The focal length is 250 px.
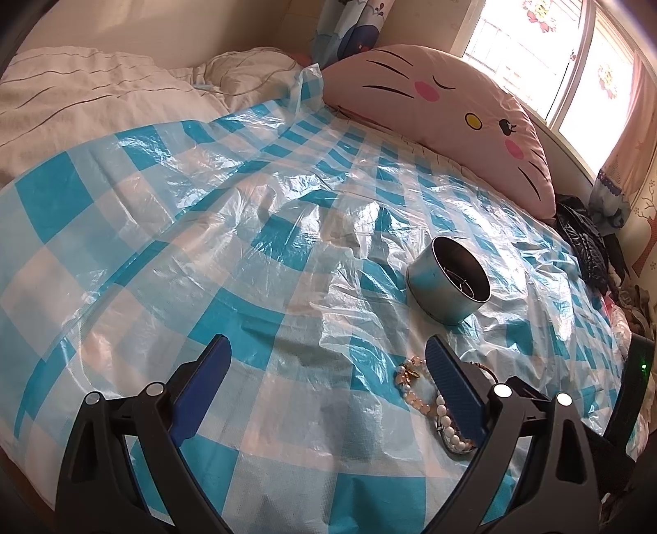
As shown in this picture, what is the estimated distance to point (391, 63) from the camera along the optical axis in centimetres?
63.7

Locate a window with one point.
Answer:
(583,62)

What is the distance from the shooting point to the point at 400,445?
125 millimetres

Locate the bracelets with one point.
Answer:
[427,401]

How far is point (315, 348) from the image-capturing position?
17.6 centimetres

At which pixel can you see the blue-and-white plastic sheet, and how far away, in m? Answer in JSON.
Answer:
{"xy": [205, 247], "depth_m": 0.194}

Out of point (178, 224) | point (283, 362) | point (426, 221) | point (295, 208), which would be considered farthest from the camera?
point (426, 221)

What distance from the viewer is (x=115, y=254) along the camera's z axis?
5.29 inches

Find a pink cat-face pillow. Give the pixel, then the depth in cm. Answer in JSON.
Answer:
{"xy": [444, 111], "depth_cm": 68.6}

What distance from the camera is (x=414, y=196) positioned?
1.563 ft

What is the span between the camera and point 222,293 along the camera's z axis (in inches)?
7.30

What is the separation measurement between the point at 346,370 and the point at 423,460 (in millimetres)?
84

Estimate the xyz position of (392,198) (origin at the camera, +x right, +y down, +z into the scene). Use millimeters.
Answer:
(115, -120, 418)

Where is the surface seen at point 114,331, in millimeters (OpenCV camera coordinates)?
(-127, 38, 110)

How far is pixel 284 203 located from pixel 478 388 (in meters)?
0.269

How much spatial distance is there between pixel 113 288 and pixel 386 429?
0.198 m

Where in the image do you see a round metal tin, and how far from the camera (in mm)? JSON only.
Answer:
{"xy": [449, 281], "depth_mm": 233}

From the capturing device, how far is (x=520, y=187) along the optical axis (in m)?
0.713

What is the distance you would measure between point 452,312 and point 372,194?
0.224m

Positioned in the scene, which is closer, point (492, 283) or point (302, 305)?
point (302, 305)

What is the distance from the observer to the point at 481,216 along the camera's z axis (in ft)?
1.769

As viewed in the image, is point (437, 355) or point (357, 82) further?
point (357, 82)
